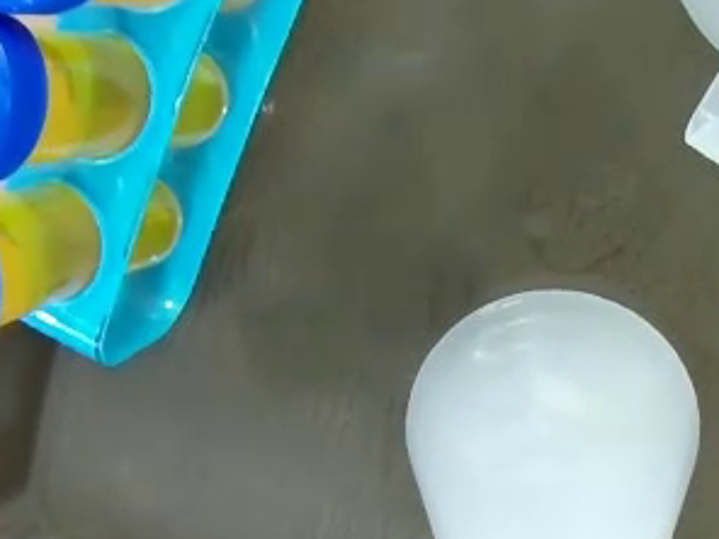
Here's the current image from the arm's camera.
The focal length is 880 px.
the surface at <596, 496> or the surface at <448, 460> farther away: The surface at <448, 460>
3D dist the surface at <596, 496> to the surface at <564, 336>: 6.2 centimetres
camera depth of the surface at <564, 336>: 22.4 centimetres
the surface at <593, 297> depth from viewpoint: 24.5 centimetres
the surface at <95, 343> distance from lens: 22.2 centimetres
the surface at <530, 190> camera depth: 24.2 centimetres
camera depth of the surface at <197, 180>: 24.0 centimetres
